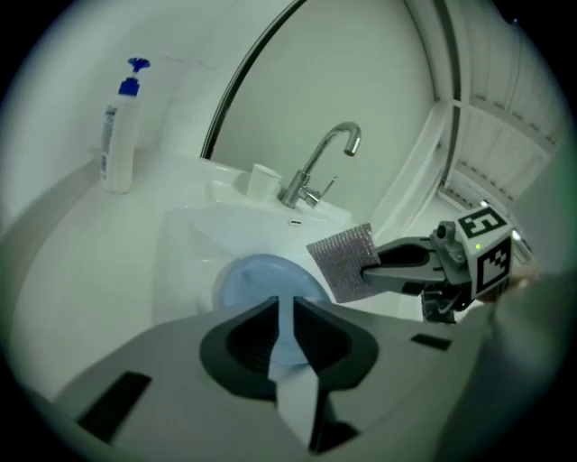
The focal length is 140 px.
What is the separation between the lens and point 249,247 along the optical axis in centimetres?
32.0

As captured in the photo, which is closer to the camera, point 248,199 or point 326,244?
point 326,244

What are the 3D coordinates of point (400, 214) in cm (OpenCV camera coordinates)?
(127.0, -19.4, 127.2)

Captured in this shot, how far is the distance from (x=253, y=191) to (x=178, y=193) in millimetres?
151

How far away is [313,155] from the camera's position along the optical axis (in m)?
0.332

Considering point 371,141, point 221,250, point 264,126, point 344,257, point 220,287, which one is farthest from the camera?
point 371,141

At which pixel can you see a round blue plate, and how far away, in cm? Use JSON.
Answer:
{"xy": [257, 275], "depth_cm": 29.1}

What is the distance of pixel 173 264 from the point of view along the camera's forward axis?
0.180m

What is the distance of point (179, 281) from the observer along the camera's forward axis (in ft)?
0.596

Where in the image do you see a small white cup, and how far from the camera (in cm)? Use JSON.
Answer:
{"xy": [263, 179], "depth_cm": 27.2}

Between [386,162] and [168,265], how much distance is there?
136.9 cm

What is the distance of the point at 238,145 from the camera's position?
39.8cm

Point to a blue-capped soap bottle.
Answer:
[120, 135]

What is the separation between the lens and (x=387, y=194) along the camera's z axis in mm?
1238

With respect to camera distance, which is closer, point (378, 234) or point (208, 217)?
point (208, 217)

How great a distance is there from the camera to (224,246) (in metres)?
0.278

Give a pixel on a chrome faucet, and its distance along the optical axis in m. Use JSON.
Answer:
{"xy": [294, 188], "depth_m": 0.369}

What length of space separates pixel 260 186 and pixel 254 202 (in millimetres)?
39

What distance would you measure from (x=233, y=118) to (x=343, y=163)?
58.6 cm

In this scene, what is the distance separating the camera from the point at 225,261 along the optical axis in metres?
0.277

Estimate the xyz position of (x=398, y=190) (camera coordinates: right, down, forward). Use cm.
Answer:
(115.3, -42.3, 115.5)

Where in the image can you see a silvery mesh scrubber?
(344, 260)
